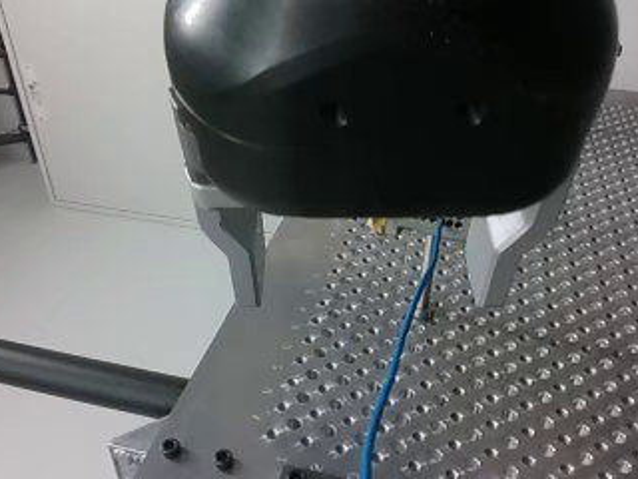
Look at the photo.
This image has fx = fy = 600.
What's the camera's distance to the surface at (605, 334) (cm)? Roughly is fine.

42 cm

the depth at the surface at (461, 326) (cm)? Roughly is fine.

42 cm

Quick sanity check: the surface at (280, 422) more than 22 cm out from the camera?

yes

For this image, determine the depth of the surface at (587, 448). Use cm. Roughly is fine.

34 cm

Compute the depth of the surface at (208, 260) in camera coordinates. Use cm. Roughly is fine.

166 cm

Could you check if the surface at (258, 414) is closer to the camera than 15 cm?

no

